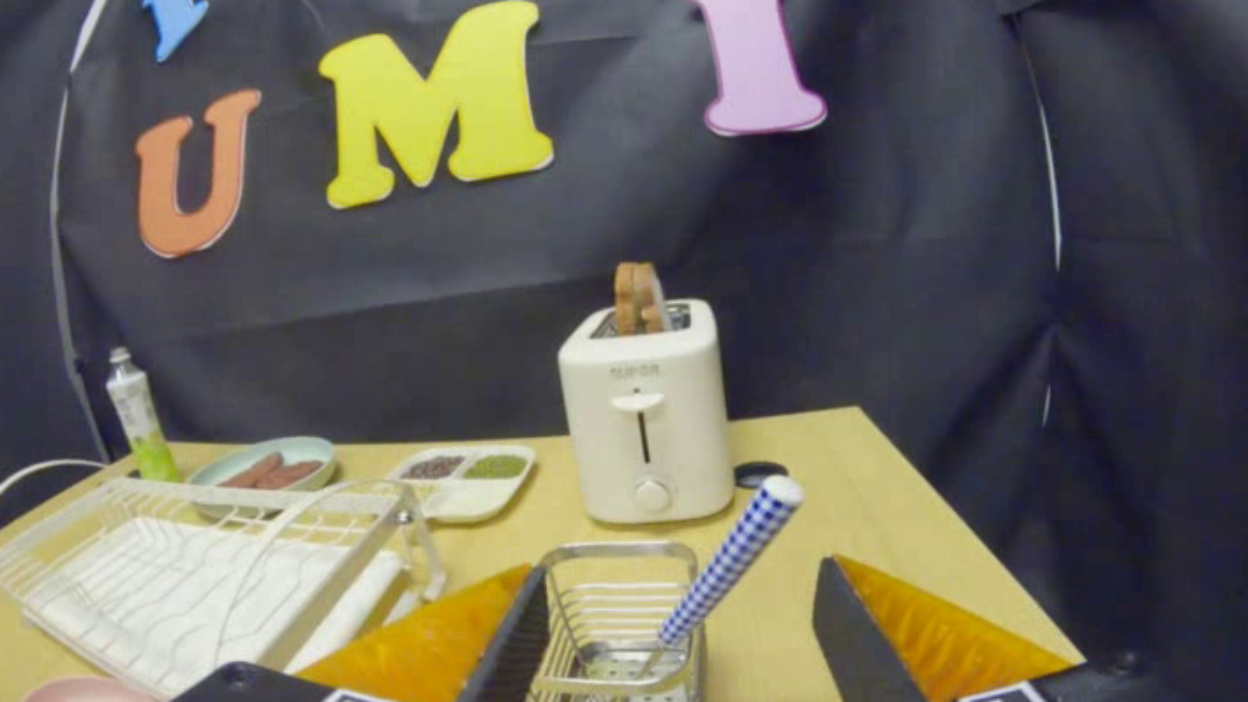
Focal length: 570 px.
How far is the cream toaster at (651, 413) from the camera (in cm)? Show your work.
Physical size: about 11.2 cm
Opposite edges: (568, 424), (723, 404)
Size in pixels = sqrt((723 - 568)^2 + (424 - 404)^2) = 156 px
Depth = focal length * physical size / size in pixels = 570 * 11.2 / 156 = 40.9 cm
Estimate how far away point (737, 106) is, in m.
0.676
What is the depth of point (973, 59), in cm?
65.2
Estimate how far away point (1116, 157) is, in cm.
53.5
